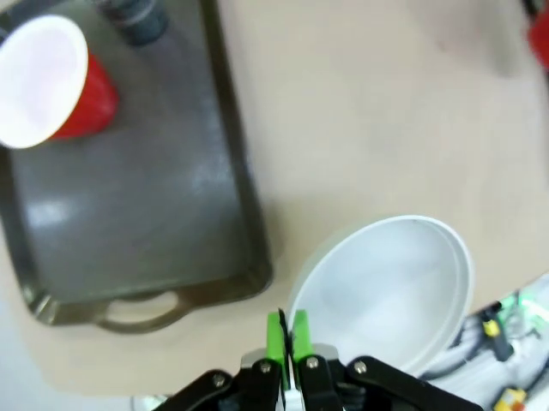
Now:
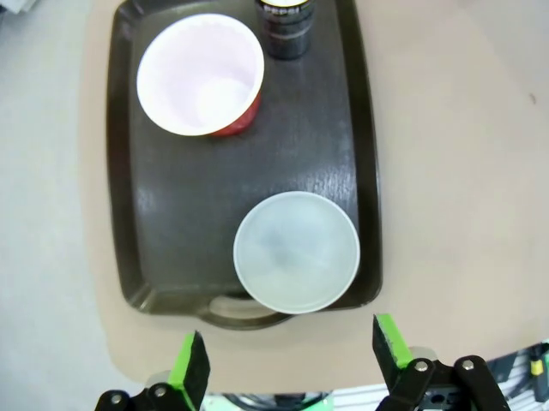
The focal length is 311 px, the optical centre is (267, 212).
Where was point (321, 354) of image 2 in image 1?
[233, 346]
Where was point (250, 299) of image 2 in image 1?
[144, 300]
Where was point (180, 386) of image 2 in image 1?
on the gripper
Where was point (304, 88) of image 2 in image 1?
[164, 70]
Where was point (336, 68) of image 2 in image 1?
[198, 41]
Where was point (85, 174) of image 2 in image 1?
out of view
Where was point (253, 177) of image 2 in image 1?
[121, 174]
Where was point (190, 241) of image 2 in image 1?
[75, 249]
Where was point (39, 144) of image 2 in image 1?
out of view
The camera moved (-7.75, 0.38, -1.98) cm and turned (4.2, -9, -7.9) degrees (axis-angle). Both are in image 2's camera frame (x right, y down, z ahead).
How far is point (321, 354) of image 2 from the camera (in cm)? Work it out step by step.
Match in image 1: (233, 346)
Lens distortion: too large to triangulate
Depth by eye ~ 35.5 cm
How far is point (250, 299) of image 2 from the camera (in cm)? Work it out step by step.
Match in image 1: (144, 300)
Lens distortion: too large to triangulate
Depth by eye ~ 34.0 cm
